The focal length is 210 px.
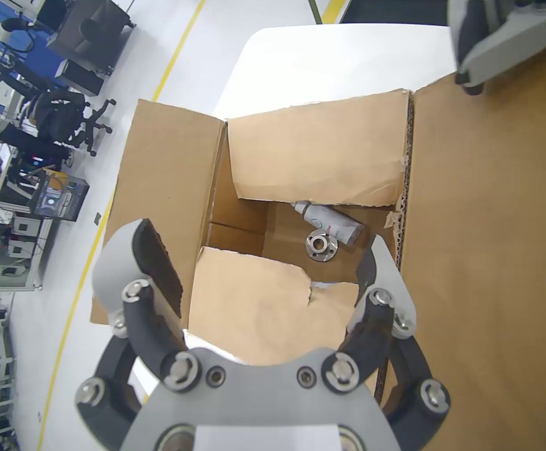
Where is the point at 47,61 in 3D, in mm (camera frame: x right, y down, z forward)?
(-2917, -2137, 2331)

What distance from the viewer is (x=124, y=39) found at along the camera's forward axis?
2.575m

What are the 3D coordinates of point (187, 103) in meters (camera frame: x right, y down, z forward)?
(-0.679, -0.971, 1.640)

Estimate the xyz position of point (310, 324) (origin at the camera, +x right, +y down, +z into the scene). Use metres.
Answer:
(0.037, 0.097, 0.207)

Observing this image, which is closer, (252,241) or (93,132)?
(252,241)

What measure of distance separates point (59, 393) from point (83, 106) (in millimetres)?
3094

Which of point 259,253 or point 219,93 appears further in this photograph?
point 219,93

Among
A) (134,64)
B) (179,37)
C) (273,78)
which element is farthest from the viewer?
(134,64)

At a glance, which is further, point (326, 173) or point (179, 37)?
point (179, 37)

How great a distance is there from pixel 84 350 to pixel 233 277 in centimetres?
251.4

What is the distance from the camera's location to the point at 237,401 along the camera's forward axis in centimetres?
5.4

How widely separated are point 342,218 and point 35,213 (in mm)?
3071

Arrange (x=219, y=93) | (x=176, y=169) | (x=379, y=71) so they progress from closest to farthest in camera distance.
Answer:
(x=176, y=169), (x=379, y=71), (x=219, y=93)

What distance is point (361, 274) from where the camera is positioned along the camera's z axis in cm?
10.7

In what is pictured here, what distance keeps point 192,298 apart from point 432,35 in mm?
584

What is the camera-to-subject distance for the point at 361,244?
0.346m

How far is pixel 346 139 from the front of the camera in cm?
23.3

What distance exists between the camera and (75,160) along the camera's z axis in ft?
8.413

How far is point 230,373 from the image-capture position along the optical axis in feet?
0.193

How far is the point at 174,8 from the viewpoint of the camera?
208.2 cm

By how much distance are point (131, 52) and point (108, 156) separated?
1395mm

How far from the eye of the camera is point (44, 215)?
2.036m

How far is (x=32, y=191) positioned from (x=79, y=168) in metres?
0.599
